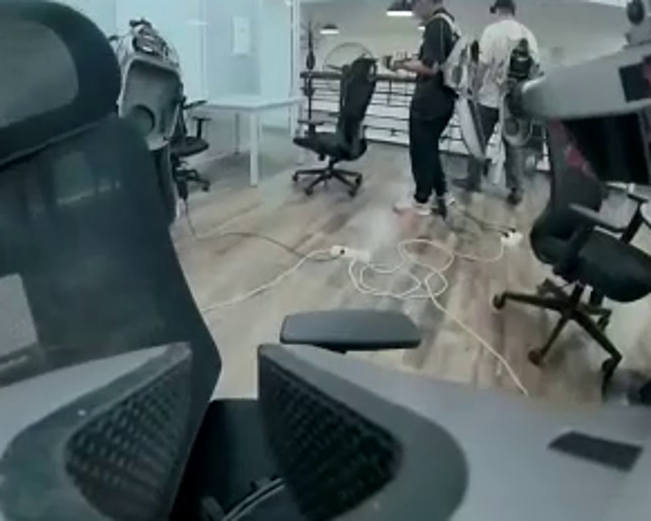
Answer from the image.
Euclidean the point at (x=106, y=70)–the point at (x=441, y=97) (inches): 113.4
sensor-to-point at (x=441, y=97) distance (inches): 103.8
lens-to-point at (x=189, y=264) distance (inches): 80.4
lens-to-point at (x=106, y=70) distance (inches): 11.1
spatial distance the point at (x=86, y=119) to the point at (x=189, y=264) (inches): 73.2
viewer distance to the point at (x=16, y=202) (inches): 8.9
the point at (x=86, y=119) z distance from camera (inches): 11.4
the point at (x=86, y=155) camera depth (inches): 12.0
